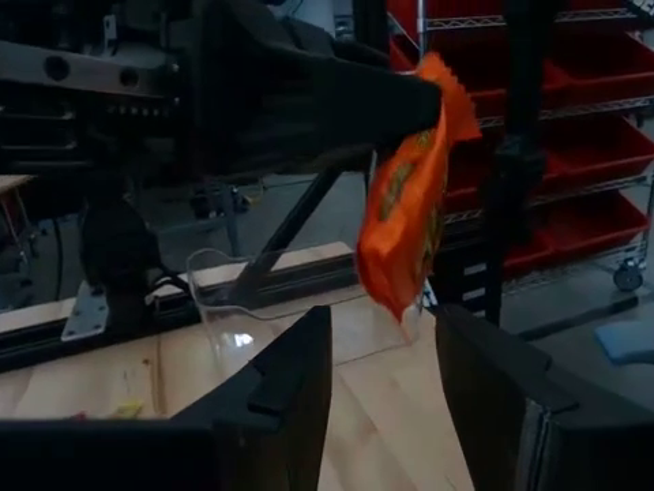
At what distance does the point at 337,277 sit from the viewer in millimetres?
649

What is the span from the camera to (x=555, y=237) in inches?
76.76

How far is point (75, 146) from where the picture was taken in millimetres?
135

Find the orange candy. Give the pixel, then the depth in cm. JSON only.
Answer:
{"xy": [406, 191], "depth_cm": 11.7}

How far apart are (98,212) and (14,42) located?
1.411 ft

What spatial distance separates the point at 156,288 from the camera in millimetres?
588

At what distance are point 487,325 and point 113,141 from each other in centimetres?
12.6

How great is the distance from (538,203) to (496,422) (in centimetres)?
202.2

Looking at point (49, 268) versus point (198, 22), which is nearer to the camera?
point (198, 22)

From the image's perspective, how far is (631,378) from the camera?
1.587 metres

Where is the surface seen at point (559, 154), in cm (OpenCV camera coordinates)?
(102.0, -39.8, 190.3)

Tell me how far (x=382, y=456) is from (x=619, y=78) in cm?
191.4

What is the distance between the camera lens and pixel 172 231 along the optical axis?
318.2 cm

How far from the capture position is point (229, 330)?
1.836ft

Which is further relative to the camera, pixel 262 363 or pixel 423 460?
pixel 423 460

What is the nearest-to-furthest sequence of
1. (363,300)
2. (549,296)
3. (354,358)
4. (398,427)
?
(398,427) → (354,358) → (363,300) → (549,296)

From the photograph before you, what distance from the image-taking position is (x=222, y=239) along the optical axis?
310.9 centimetres

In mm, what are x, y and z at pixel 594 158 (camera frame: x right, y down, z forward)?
(1181, -382, 1906)
